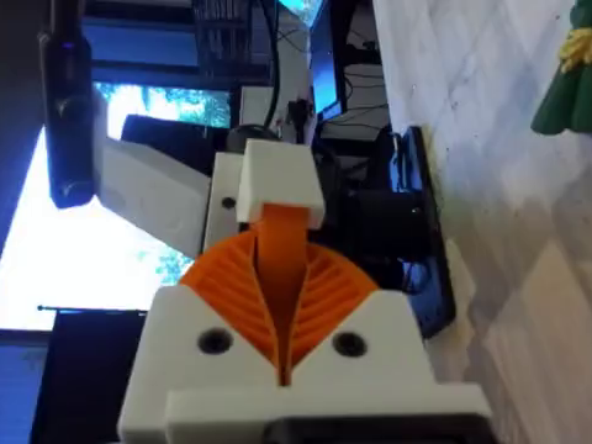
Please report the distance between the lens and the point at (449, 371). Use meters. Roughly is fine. 0.37
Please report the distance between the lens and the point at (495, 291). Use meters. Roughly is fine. 0.31
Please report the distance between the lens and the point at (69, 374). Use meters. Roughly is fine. 1.64
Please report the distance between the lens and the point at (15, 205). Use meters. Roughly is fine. 2.30
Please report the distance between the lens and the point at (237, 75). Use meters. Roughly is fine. 2.27
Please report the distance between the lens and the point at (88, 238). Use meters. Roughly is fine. 2.35
